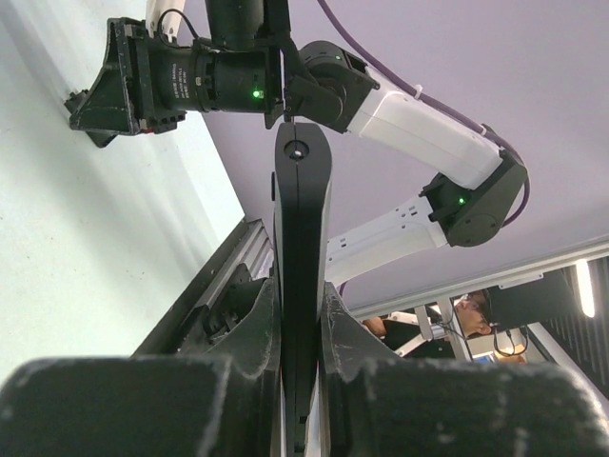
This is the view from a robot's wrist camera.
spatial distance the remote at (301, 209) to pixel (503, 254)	91 centimetres
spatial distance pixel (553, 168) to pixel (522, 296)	37 centimetres
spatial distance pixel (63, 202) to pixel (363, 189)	61 centimetres
